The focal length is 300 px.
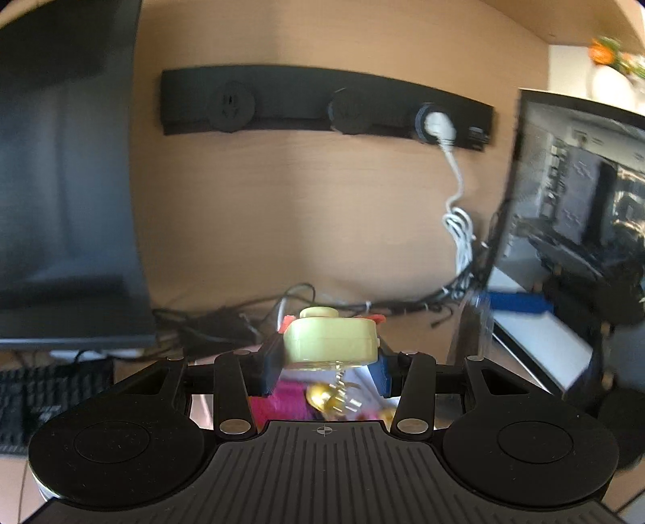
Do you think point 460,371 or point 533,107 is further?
point 533,107

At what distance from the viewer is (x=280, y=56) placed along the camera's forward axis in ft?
0.953

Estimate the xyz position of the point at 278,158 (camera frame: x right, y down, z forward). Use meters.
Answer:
(-0.054, -0.137, 0.357)

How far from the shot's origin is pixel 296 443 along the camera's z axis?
0.055 metres

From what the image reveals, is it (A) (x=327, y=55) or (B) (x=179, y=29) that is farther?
(A) (x=327, y=55)

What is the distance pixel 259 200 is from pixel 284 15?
0.800 ft

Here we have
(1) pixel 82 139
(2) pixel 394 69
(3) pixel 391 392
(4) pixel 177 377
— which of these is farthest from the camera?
(2) pixel 394 69

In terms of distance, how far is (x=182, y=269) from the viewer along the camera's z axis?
389 mm

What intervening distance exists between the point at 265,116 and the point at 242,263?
200 mm

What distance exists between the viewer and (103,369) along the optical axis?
11.12 inches

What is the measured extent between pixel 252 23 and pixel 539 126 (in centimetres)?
39.5

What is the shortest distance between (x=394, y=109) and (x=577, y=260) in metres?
0.337

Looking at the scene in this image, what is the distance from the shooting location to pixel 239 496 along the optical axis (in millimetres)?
40

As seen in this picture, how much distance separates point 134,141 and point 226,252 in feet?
0.642

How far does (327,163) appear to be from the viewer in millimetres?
378

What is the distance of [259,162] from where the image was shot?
353 mm

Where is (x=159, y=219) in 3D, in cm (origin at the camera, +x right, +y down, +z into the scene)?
(-21.0, -6.4, 34.8)

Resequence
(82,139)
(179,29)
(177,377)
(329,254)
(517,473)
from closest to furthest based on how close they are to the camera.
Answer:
(517,473) < (177,377) < (82,139) < (179,29) < (329,254)

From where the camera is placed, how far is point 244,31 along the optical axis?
263mm

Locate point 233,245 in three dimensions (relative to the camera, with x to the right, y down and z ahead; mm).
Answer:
(-120, -32, 396)

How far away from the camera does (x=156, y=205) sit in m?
0.338

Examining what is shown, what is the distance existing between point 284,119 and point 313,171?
79mm

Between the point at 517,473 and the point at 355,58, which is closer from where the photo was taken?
the point at 517,473
